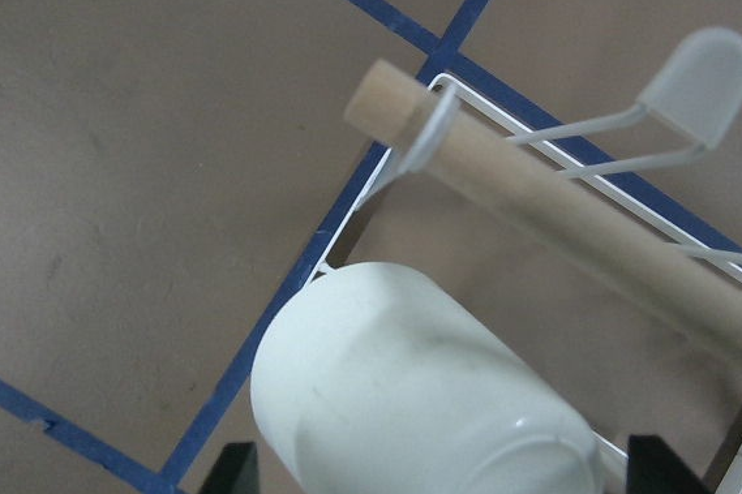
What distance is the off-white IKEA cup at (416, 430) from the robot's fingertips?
35 mm.
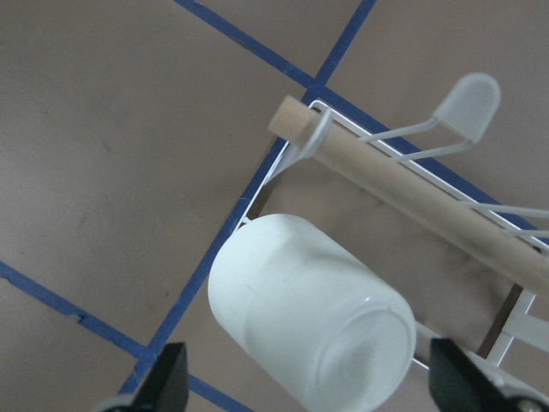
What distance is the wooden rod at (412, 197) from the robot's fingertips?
73 mm.
